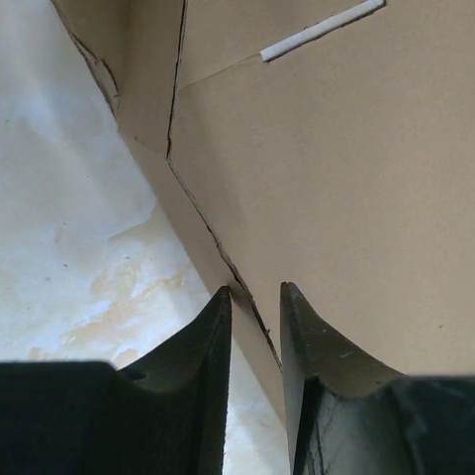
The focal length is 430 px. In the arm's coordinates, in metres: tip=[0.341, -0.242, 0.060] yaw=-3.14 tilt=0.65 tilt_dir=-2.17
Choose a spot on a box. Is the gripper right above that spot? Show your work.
Box: at (419, 167)
Where the gripper would land: (219, 251)
Error right in the picture ≈ 0.105 m
Error up in the picture ≈ 0.030 m
Picture right, in the arm's axes = (cos(yaw), sin(yaw)) = (cos(-3.14), sin(-3.14)) = (-1.000, -0.002)
Picture up, in the arm's axes = (-sin(yaw), cos(yaw)) = (0.002, -1.000)
Move = error right × picture right + error up × picture up = 0.105 × (-1.000, -0.002) + 0.030 × (0.002, -1.000) = (-0.105, -0.030) m
Target = tip + move = (0.341, -0.242) + (-0.105, -0.030) = (0.236, -0.272) m
Distance to move = √((-0.105)² + (-0.030)²) = 0.109 m
Lined up (within 0.02 m)? 0.109 ≥ 0.02, so no
